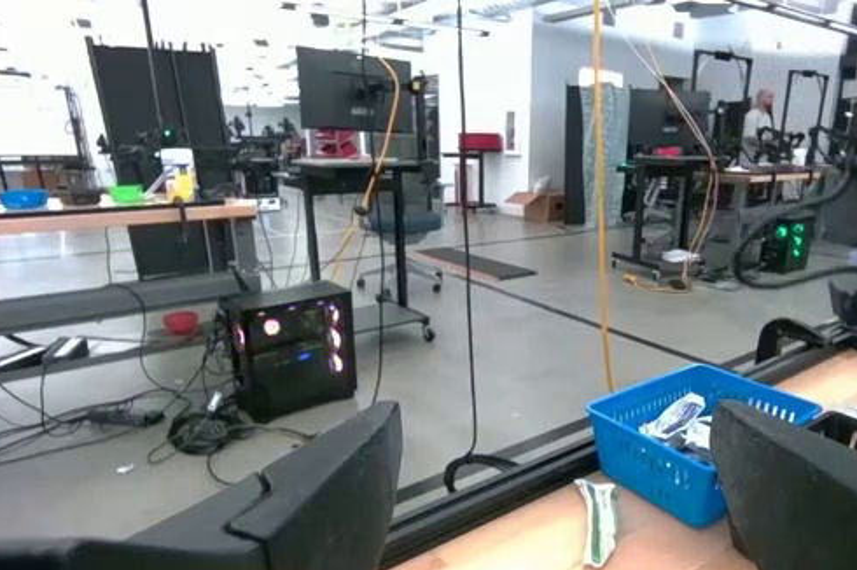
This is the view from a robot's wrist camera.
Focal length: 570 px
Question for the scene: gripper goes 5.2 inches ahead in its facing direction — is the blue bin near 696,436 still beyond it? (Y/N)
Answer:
Y.
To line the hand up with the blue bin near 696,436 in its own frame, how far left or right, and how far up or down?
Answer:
Right by 5 inches and down by 7 inches.
